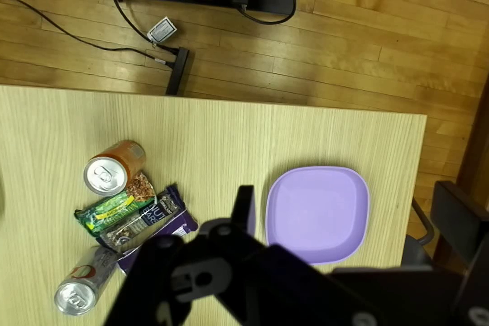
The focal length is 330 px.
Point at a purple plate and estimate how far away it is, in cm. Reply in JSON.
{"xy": [317, 204], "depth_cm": 60.3}
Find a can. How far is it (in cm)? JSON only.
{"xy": [80, 290], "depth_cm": 45.3}
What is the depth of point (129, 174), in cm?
44.4
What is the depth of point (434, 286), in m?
0.09
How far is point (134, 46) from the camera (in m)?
1.18
